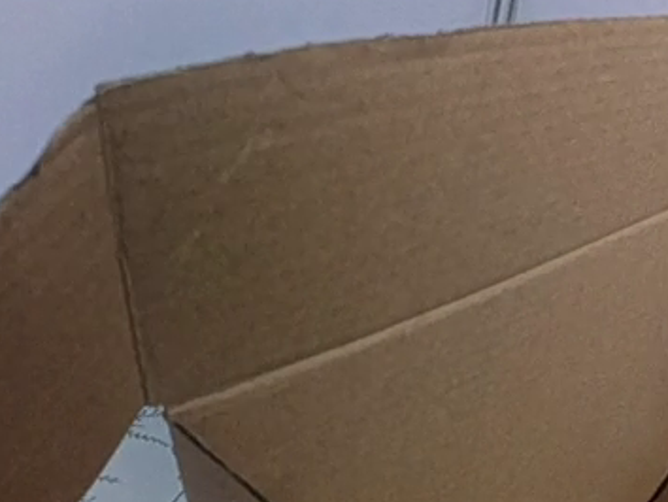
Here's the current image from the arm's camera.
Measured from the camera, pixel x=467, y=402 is 0.141 m away.
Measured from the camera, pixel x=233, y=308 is 0.088 m away.
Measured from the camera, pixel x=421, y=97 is 0.088 m away.
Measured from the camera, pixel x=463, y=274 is 0.115 m away.
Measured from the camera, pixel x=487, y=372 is 0.139 m away.
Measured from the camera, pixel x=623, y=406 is 0.208 m away.
